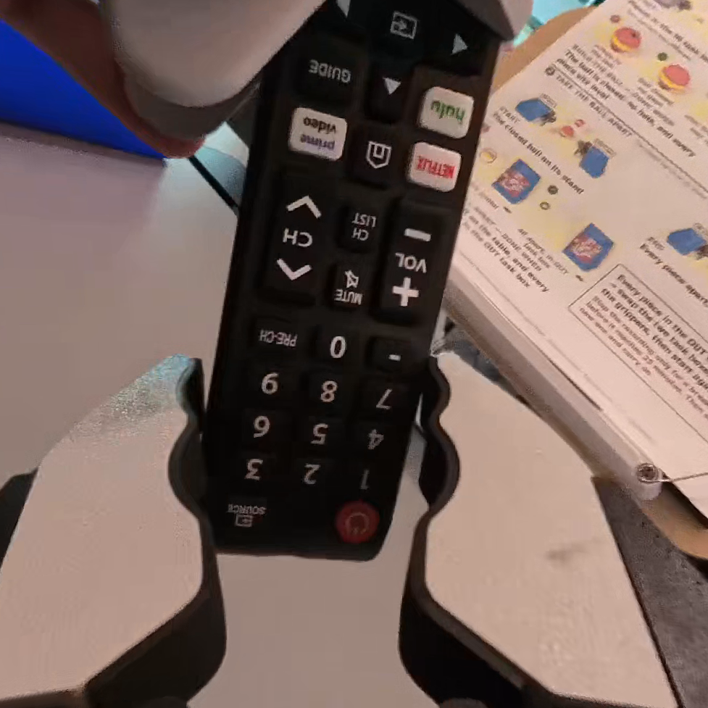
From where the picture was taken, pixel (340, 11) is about 107 millimeters away.
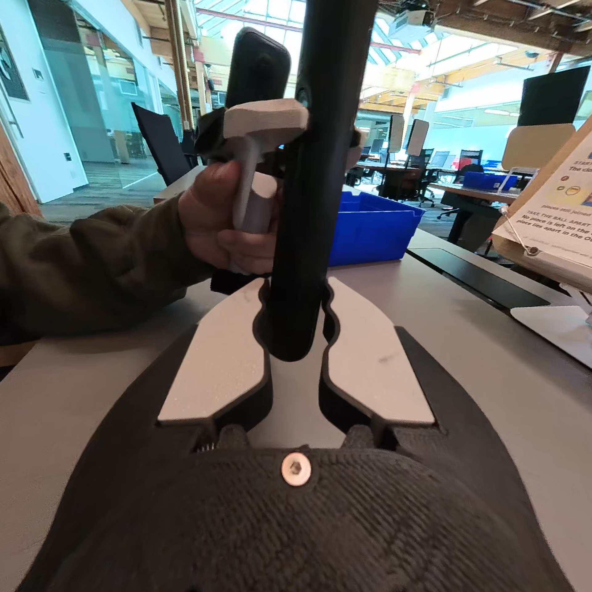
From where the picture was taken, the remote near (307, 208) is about 104 millimeters away.
